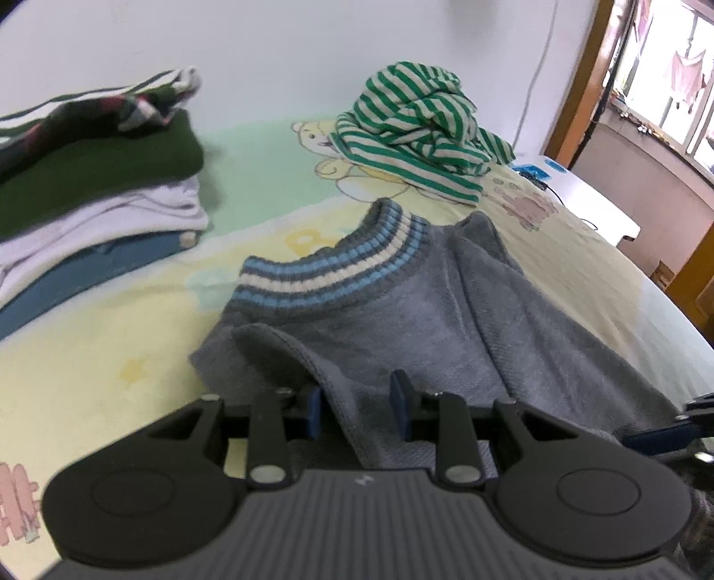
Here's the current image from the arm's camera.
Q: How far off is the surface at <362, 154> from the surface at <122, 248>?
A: 295 millimeters.
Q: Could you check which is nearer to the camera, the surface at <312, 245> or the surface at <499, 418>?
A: The surface at <499, 418>.
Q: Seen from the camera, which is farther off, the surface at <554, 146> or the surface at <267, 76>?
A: The surface at <554, 146>.
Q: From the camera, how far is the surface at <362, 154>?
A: 385 millimeters.
